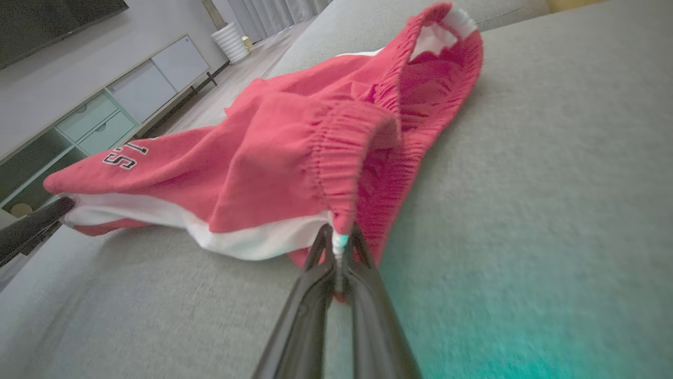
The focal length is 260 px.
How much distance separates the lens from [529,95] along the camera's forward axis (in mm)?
141

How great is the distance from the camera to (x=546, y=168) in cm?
10.8

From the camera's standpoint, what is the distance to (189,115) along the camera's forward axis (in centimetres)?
225.1

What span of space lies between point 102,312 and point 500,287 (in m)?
0.247

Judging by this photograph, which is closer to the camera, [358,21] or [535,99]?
[535,99]

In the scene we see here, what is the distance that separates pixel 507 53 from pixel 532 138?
10.6cm

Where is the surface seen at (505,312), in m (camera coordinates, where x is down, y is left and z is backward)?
(0.033, -0.055, -0.083)

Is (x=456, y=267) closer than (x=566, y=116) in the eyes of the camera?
Yes

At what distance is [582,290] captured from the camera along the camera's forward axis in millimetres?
78

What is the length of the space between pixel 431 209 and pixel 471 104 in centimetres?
8.2

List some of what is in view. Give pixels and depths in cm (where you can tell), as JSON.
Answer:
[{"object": "elastic waistband", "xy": [341, 174]}, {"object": "low cabinet", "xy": [105, 116], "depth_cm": 182.5}]

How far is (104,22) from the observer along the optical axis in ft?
6.672

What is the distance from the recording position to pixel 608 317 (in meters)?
0.072

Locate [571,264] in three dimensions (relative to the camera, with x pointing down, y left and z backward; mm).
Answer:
(18, -78, -84)

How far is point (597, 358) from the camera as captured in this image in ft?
0.223

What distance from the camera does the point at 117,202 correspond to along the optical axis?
0.197 metres

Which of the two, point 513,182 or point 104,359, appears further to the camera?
point 104,359

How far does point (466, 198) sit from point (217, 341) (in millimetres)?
133
